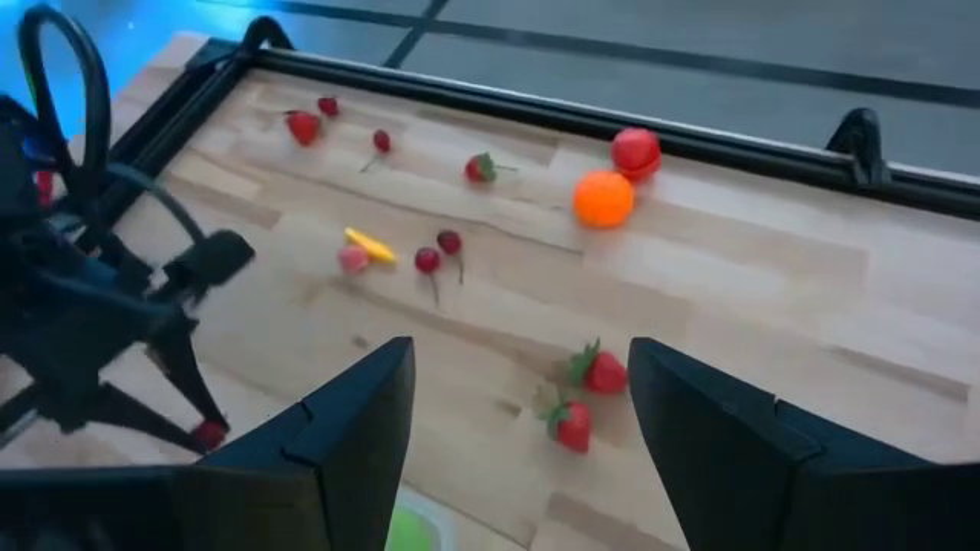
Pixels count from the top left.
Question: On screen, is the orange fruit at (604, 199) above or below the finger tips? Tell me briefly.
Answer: In the picture, the orange fruit at (604, 199) is above the finger tips.

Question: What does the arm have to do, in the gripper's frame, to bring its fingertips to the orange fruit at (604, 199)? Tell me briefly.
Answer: Move 8.7 centimetres right, 3.5 centimetres down and 32.3 centimetres forward.

